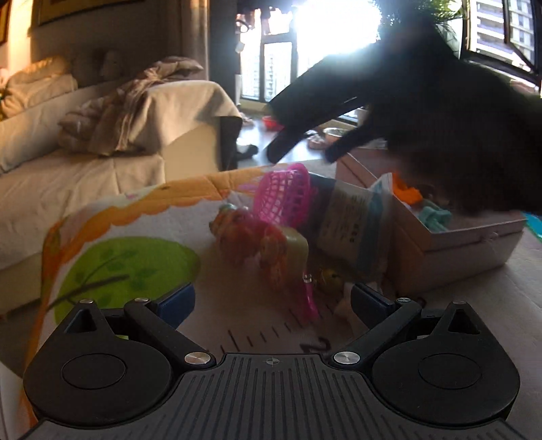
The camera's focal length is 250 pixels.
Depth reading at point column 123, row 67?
~101.6 cm
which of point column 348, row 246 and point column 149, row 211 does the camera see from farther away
point column 149, row 211
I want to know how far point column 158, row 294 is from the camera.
~19.1 cm
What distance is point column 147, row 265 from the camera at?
~21.9 cm
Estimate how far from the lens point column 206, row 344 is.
~15.9 cm
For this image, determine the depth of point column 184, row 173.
~82.6 cm
